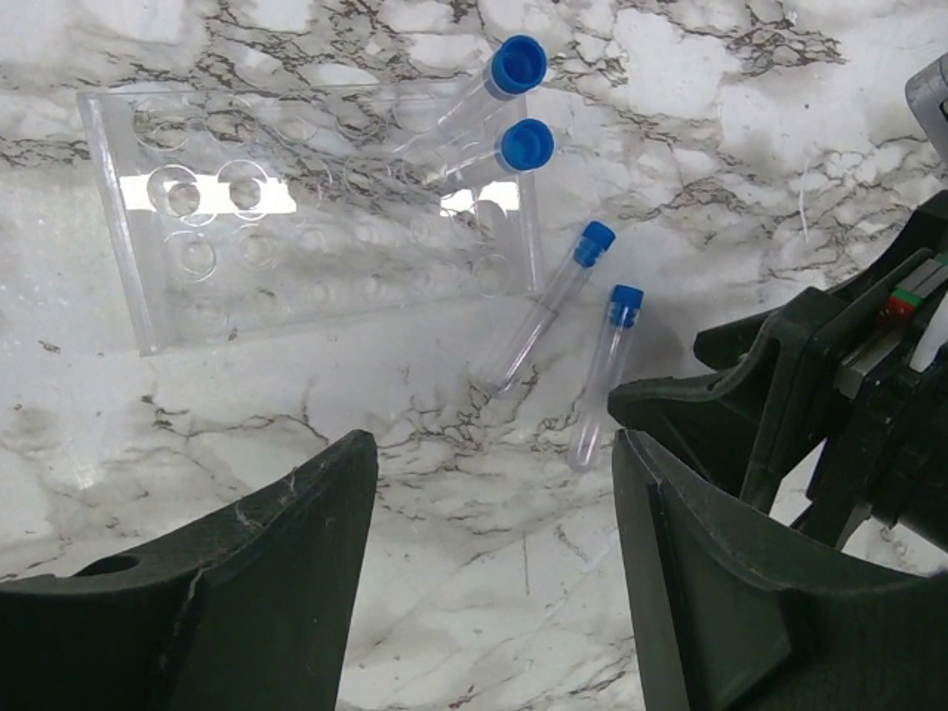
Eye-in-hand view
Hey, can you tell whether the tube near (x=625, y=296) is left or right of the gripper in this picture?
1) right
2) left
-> 1
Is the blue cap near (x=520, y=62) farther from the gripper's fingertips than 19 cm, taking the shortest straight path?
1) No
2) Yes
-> 1
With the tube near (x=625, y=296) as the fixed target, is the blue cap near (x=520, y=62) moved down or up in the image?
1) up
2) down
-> 2
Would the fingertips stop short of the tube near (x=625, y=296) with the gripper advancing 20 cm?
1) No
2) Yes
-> 1
